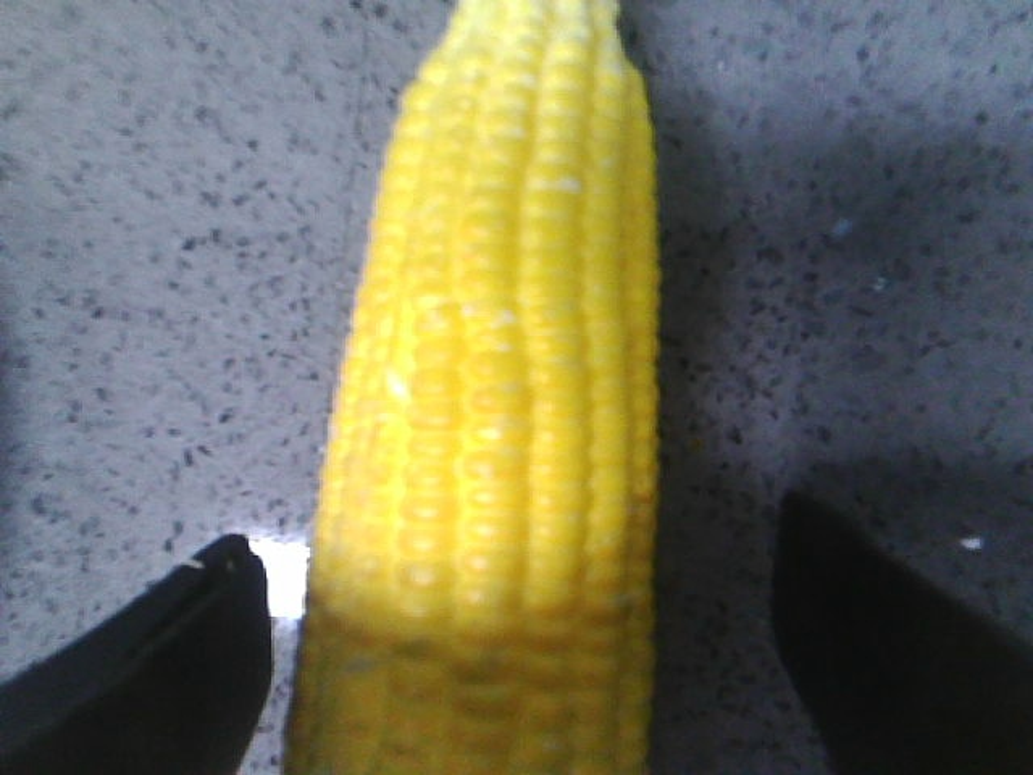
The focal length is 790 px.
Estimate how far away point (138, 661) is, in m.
0.082
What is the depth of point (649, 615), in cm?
10.8
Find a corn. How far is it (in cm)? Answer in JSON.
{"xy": [478, 633], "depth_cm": 9.5}
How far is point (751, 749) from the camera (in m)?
0.132
